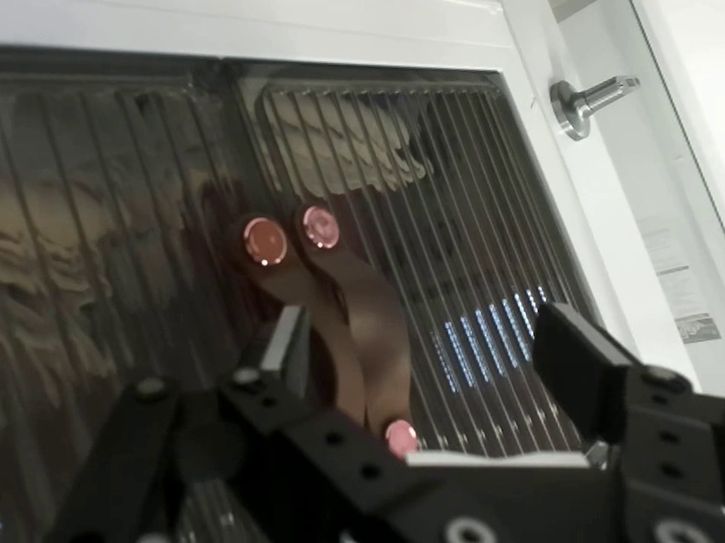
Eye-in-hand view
Is the gap between the camera and the point at (x=303, y=219) smaller than 16 in?
A: Yes B: No
Answer: A
Relative to the camera, is the point at (x=405, y=64) nearer than the point at (x=345, y=458)?
A: Yes B: No
Answer: B
Does the point at (x=567, y=377) lie farther from the camera than the point at (x=554, y=138)?
A: No B: Yes
Answer: A
Could you tell me how far apart the point at (x=680, y=95) and the point at (x=303, y=219) really are?
A: 58 in B: 35 in
Answer: A
